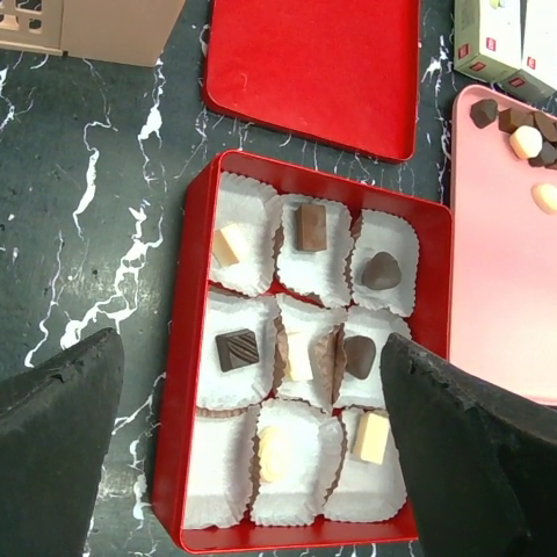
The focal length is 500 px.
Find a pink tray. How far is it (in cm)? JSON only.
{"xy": [528, 279], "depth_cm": 50.8}
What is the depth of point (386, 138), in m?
0.455
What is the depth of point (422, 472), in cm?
11.4
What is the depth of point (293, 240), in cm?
39.5
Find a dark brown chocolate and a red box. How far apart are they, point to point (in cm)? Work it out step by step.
Dark brown chocolate: pixel (234, 342), depth ≈ 35.5 cm
Red box: pixel (293, 179), depth ≈ 36.2 cm
Gap in the image plane ≈ 12.4 cm
Depth gap = 36.2 − 35.5 = 0.7 cm
Total distance = √(gap in the image plane² + depth gap²) = √(12.4² + 0.7²) = 12.4 cm
